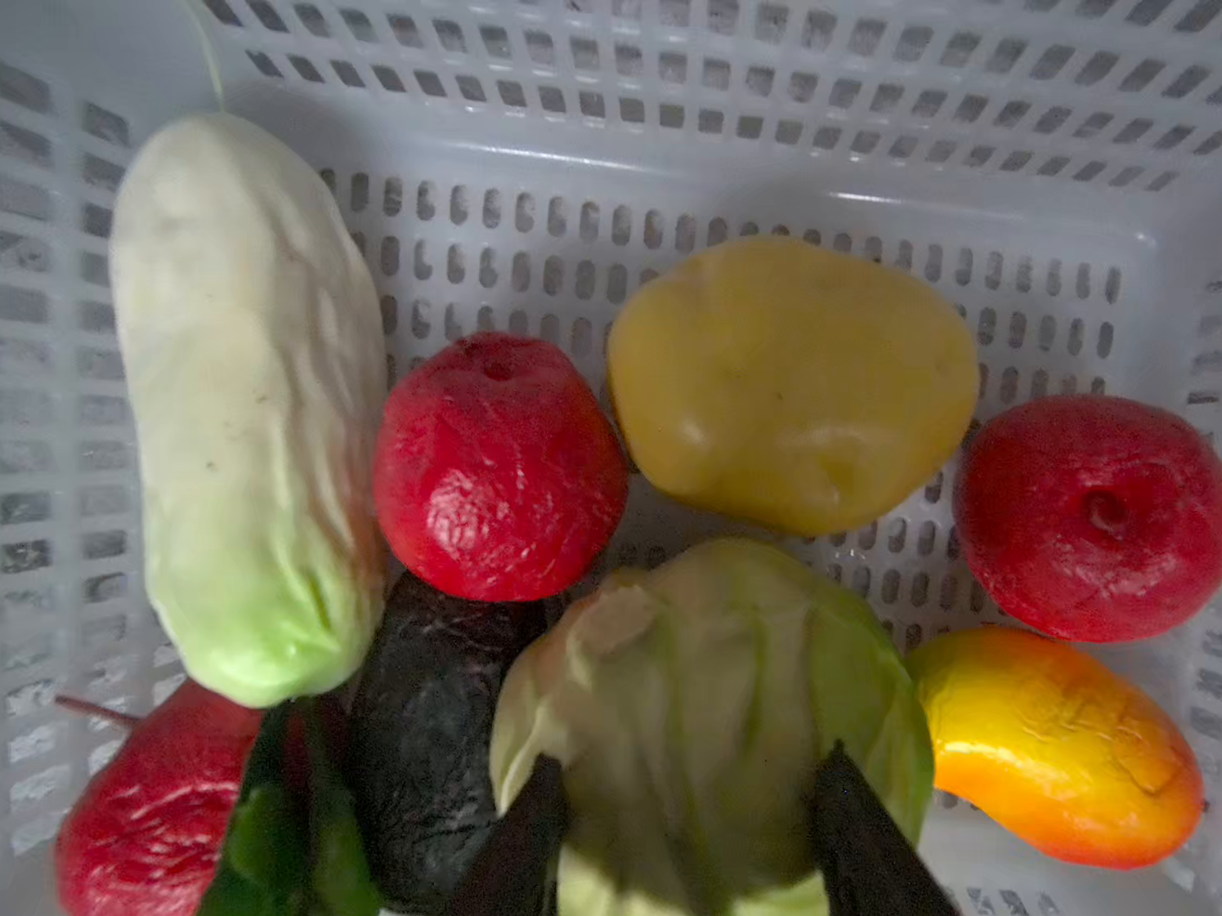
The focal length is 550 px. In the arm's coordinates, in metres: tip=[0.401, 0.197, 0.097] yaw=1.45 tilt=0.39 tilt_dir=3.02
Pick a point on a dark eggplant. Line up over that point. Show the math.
Dark eggplant: at (446, 645)
Going straight down, the gripper lands at: (687, 787)
Offset right in the picture: about -0.059 m
Offset up in the picture: about 0.009 m
Picture right, in the arm's axes = (cos(yaw), sin(yaw)) = (cos(1.45), sin(1.45)) = (0.121, 0.993)
Picture up, in the arm's axes = (-sin(yaw), cos(yaw)) = (-0.993, 0.121)
Move = offset right * picture right + offset up * picture up = -0.059 * (0.121, 0.993) + 0.009 * (-0.993, 0.121) = (-0.016, -0.057) m
Target = tip + move = (0.401, 0.197) + (-0.016, -0.057) = (0.385, 0.140) m
Length of the move = sqrt((-0.016)^2 + (-0.057)^2) = 0.059 m
Lined up before moving (within 0.02 m)? 0.059 >= 0.02, so no
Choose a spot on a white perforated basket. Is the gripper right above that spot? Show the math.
White perforated basket: at (1192, 192)
Going straight down, the gripper lands at: (687, 787)
Offset right in the picture: about 0.139 m
Offset up in the picture: about 0.119 m
Picture right, in the arm's axes = (cos(yaw), sin(yaw)) = (cos(1.45), sin(1.45)) = (0.121, 0.993)
Picture up, in the arm's axes = (-sin(yaw), cos(yaw)) = (-0.993, 0.121)
Move = offset right * picture right + offset up * picture up = 0.139 * (0.121, 0.993) + 0.119 * (-0.993, 0.121) = (-0.101, 0.152) m
Target = tip + move = (0.401, 0.197) + (-0.101, 0.152) = (0.300, 0.349) m
Length of the move = sqrt((-0.101)^2 + 0.152^2) = 0.182 m
Lined up (within 0.02 m)? 0.182 >= 0.02, so no
